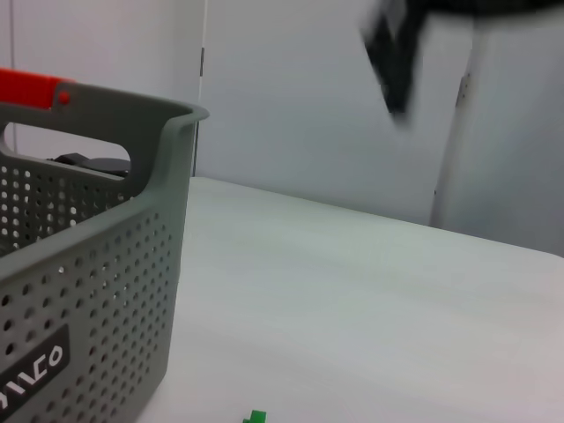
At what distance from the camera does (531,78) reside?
0.762m

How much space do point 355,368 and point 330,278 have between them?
0.167 meters

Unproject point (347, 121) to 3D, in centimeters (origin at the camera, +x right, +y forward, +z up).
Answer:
(11.2, 83.6, 14.6)

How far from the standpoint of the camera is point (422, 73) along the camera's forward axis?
31.13 inches

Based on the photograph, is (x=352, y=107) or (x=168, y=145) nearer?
(x=168, y=145)

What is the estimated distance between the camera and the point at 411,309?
0.546 meters

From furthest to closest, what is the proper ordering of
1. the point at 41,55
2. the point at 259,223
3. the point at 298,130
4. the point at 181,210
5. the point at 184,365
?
the point at 298,130 → the point at 259,223 → the point at 41,55 → the point at 184,365 → the point at 181,210

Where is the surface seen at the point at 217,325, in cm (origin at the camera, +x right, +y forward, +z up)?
(-5.1, 46.9, -9.7)

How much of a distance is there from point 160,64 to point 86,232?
0.617 meters

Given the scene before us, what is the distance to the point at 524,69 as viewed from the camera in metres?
0.760

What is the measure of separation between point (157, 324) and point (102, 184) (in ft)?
0.401

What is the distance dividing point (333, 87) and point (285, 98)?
0.077 m

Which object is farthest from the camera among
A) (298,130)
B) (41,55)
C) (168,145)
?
(298,130)

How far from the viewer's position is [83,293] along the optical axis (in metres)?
0.244

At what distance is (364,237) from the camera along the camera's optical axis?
731mm

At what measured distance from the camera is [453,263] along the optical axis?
682mm

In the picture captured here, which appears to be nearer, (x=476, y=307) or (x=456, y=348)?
(x=456, y=348)

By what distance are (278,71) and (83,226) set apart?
25.52 inches

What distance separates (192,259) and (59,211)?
7.87 inches

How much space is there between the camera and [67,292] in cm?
23.3

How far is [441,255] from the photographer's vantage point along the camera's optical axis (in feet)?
2.310

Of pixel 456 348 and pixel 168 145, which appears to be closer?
pixel 168 145

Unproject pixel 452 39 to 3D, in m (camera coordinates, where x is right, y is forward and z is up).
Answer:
(0.250, 0.768, 0.250)
